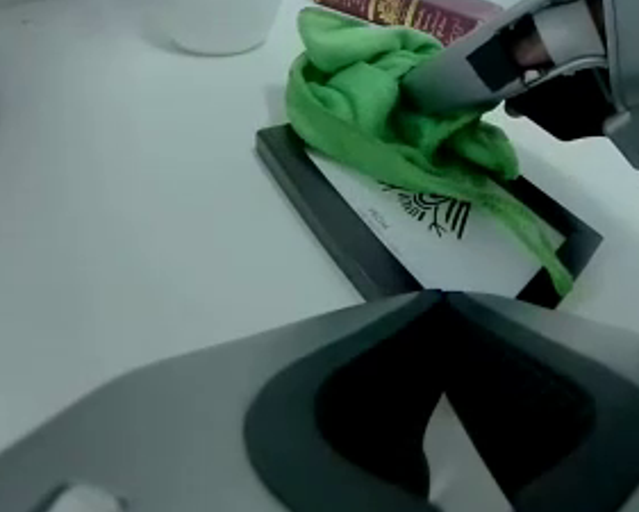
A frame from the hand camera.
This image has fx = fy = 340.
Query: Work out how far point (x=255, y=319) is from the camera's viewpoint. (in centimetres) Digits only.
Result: 13.2
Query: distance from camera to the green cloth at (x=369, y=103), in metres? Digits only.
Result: 0.159
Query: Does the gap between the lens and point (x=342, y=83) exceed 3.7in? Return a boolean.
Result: true
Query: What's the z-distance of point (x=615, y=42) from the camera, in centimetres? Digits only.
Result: 6.1
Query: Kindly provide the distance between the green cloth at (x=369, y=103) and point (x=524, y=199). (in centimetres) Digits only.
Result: 9.7
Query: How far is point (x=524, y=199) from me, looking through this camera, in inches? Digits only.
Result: 6.2
